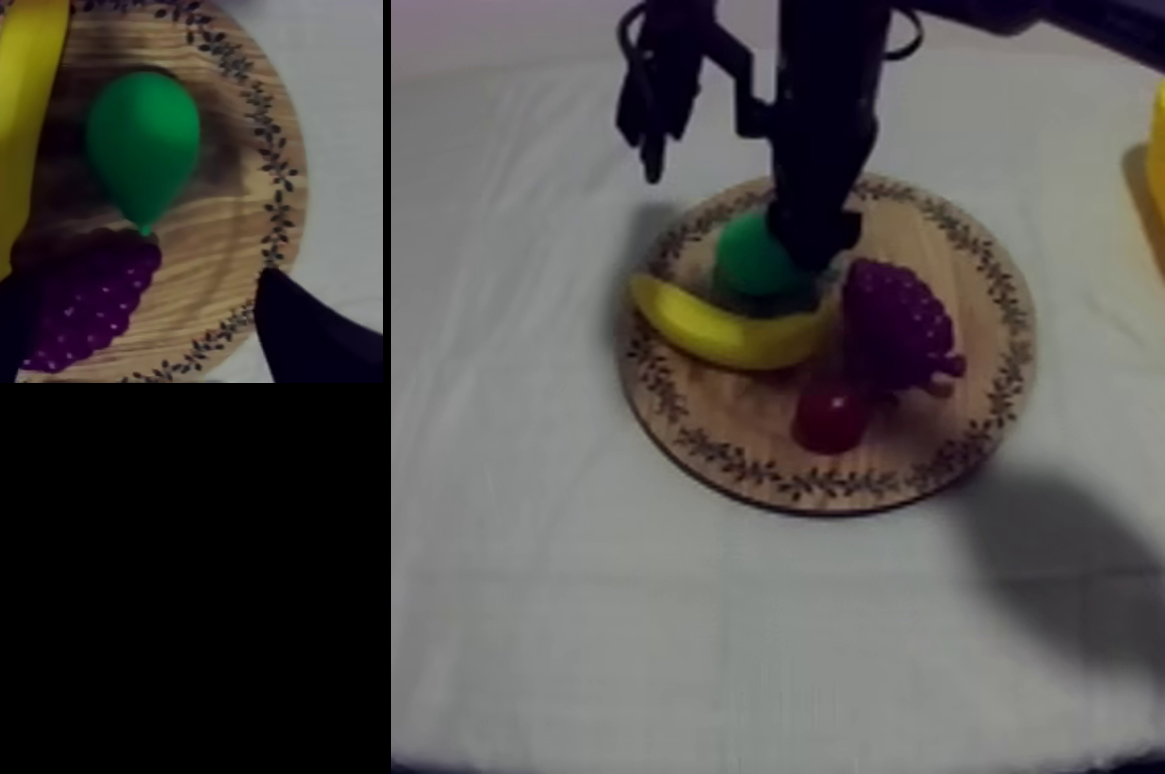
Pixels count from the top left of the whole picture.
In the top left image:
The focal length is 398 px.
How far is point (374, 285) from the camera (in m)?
0.33
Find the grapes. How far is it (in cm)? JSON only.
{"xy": [85, 296], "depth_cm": 21.4}
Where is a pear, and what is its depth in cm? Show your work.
Pixel: (143, 138)
Edge pixels: (106, 186), (183, 86)
Size in the image = √((183 − 106)² + (186 − 86)²) = 126 px
Real size ≈ 6.6 cm
Depth = focal length × real size ÷ size in the image = 398 × 6.6 ÷ 126 = 20.8 cm
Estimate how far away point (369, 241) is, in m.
0.31
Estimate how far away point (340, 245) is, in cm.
30.3
